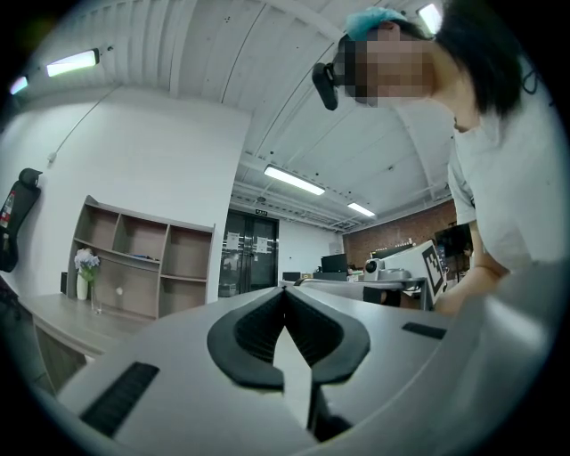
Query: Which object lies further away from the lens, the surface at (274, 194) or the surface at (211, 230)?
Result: The farther one is the surface at (274, 194).
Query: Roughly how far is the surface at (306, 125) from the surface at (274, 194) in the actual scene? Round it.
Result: I get 1.7 metres.
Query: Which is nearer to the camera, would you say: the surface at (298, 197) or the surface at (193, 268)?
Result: The surface at (193, 268).
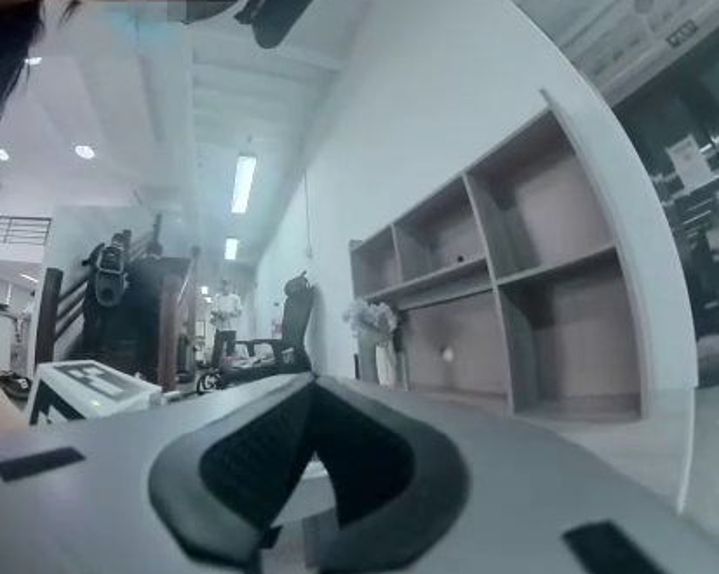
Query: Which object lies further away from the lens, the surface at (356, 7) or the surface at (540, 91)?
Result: The farther one is the surface at (356, 7).
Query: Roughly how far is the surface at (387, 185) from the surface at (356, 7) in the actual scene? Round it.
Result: I get 1.4 metres.
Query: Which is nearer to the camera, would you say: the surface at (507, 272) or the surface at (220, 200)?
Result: The surface at (507, 272).
